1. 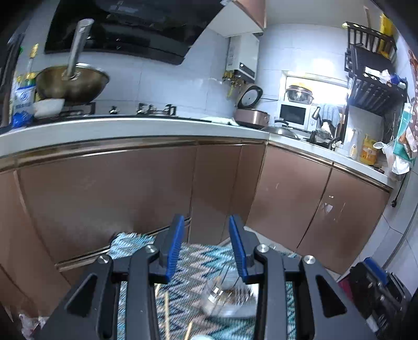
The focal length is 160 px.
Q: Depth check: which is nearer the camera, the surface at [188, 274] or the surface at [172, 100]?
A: the surface at [188, 274]
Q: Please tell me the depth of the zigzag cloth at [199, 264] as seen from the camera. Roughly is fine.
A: The depth is 15 inches.
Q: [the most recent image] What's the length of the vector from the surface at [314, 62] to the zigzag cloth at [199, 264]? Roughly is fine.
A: Estimated: 71 inches.
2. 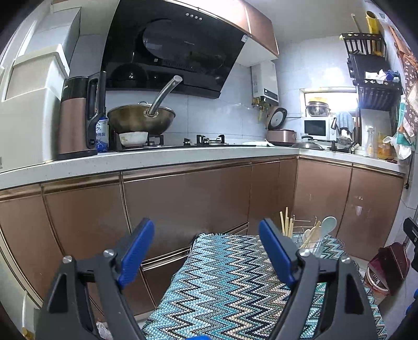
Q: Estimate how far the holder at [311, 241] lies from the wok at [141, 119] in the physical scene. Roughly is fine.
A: I get 28 inches.
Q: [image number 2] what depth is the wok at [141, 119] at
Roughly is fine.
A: 22 inches.
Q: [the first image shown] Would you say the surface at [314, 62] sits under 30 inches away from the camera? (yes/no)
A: no
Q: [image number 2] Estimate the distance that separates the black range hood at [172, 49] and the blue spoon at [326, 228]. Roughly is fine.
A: I get 41 inches.
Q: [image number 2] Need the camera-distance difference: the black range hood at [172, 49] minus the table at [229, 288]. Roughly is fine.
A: Approximately 12 inches.
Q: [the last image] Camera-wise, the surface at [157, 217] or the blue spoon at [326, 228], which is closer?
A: The blue spoon at [326, 228] is nearer.
